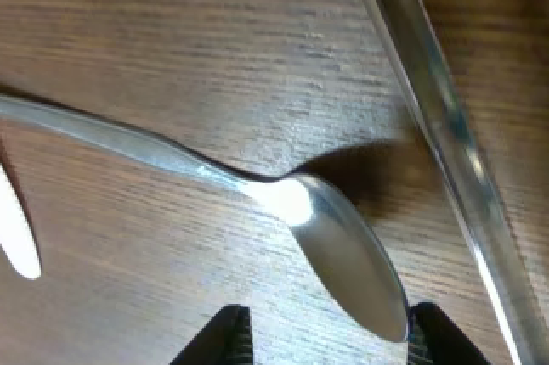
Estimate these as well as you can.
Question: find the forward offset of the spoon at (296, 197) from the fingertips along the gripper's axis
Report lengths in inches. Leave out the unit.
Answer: 1.2

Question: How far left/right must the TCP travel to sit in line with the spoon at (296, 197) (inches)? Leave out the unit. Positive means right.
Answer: -0.3

